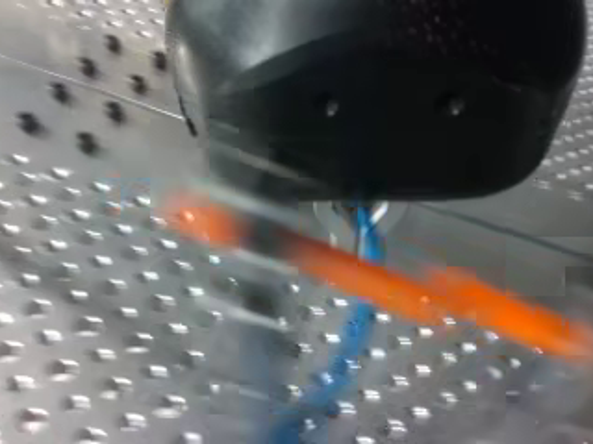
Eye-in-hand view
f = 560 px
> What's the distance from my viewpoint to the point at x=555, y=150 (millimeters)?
382
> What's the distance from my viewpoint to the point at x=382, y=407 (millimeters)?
219
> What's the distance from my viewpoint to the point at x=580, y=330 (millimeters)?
271
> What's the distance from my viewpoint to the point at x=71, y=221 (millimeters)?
252
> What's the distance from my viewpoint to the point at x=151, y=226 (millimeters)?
260
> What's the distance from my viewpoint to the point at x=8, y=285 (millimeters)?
223
